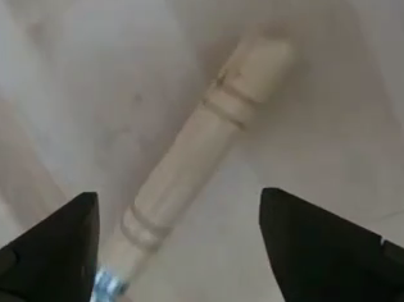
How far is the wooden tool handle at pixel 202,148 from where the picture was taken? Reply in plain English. Estimated at 13.5 cm.
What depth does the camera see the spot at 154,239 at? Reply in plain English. Close to 14.5 cm.
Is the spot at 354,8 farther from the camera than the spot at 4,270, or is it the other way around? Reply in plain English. The spot at 354,8.
